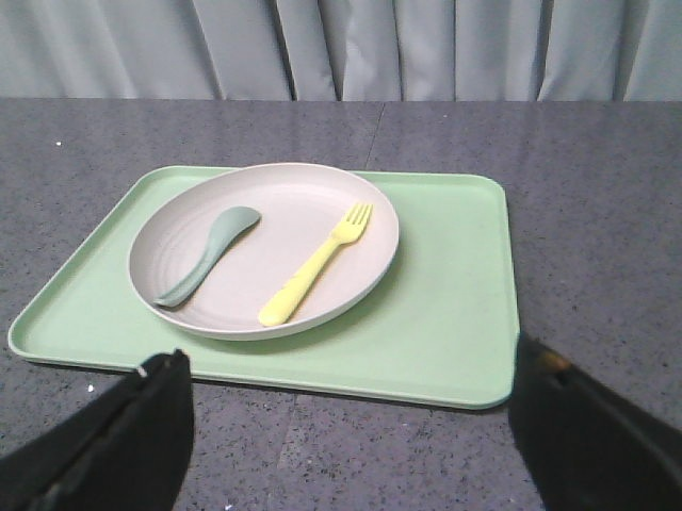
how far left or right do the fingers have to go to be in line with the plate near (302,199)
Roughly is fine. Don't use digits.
Four centimetres left
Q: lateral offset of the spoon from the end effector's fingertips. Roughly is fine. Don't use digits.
Ten centimetres left
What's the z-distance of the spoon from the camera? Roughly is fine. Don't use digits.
Forty-eight centimetres
